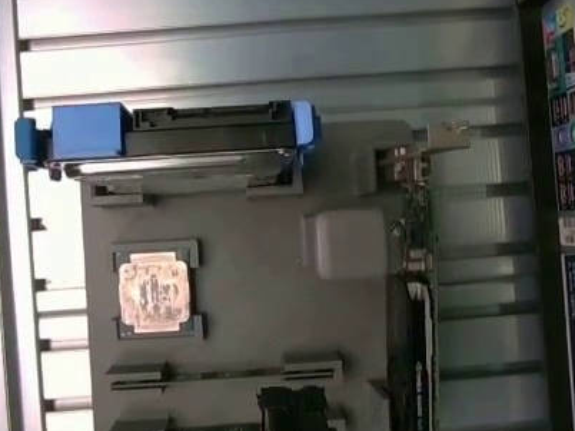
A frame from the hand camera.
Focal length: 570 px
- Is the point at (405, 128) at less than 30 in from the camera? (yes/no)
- Yes
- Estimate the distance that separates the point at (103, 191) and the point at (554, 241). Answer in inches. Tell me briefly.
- It's about 11.1 in.
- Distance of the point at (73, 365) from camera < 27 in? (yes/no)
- Yes
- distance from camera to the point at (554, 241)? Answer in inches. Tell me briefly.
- It's roughly 14.4 in from the lens.
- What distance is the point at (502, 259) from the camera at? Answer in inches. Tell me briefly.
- Somewhere near 15.0 in.
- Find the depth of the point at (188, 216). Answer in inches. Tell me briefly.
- The point at (188, 216) sits about 14.2 in away.
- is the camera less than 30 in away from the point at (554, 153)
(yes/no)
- Yes
